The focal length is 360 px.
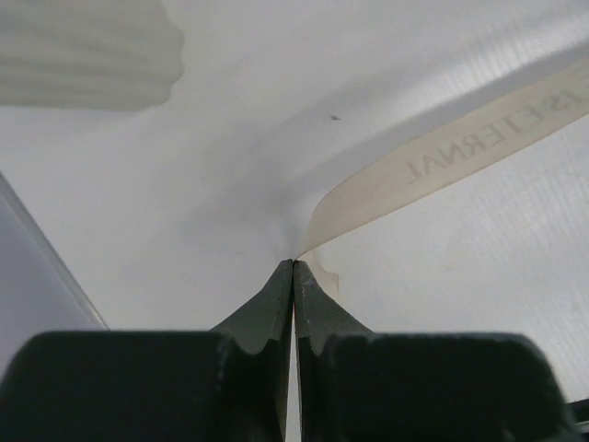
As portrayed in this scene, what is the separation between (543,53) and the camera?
0.21 metres

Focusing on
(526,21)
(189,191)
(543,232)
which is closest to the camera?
(526,21)

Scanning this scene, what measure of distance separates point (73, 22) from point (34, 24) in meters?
0.04

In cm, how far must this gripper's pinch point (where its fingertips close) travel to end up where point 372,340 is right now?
11.7

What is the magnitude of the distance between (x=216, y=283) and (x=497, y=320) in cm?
22.2

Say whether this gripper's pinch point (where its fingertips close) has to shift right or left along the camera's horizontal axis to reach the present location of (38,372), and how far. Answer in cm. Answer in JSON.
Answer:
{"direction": "left", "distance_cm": 2.1}

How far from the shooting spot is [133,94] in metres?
0.28

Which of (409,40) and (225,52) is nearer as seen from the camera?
(409,40)

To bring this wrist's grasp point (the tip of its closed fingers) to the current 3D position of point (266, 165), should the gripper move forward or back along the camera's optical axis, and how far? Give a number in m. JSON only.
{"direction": "forward", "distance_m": 0.122}

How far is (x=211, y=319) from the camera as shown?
0.33m

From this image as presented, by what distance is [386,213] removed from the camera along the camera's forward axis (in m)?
0.26

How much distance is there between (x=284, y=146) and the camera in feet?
0.86

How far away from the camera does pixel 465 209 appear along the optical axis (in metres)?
0.24

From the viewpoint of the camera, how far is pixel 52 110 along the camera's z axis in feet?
0.99

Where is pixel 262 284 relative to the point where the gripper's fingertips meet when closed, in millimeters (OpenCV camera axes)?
(-26, 31, 152)

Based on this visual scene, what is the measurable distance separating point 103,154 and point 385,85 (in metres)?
0.23

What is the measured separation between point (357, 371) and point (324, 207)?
0.790ft

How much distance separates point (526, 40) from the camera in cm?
21.0

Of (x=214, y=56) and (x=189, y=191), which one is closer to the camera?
(x=214, y=56)

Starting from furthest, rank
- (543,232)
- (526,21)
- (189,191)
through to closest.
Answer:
1. (189,191)
2. (543,232)
3. (526,21)

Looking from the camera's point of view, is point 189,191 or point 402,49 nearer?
point 402,49

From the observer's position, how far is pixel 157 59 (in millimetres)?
268

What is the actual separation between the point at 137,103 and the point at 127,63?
0.097 ft

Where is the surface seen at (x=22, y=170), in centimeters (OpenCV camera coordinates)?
(-25.2, -5.1, 32.9)

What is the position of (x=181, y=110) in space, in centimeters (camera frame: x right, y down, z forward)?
(-8.8, -8.8, 27.5)

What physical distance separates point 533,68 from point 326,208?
0.507ft

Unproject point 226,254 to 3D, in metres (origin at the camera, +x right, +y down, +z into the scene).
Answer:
(-0.058, 0.023, 0.301)
